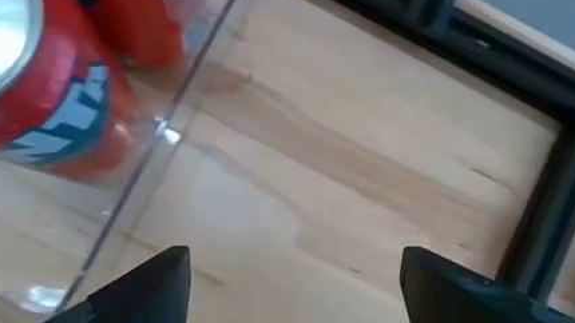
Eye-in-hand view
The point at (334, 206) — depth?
Close to 24.5 cm.
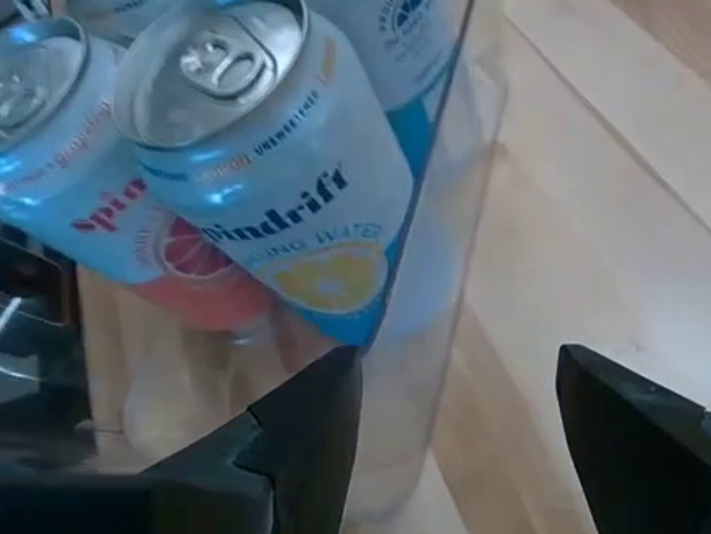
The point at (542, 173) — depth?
Close to 23.2 cm.
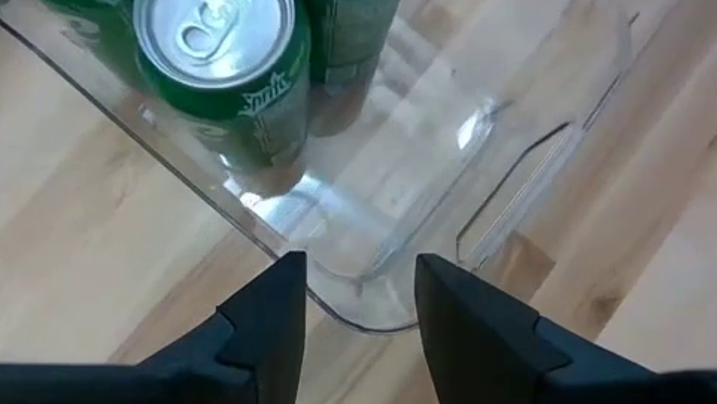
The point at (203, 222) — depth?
Close to 27.5 cm.
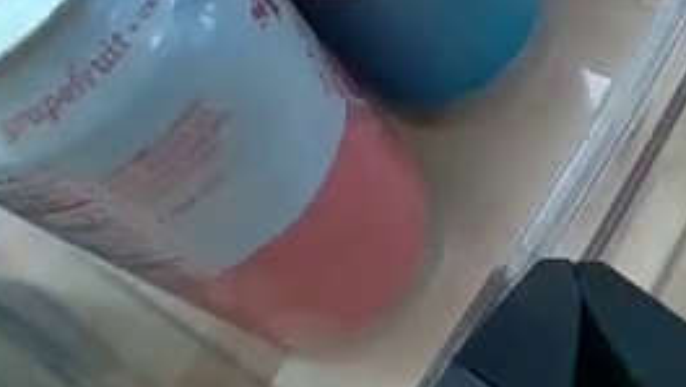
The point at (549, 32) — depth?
Close to 23.9 cm.
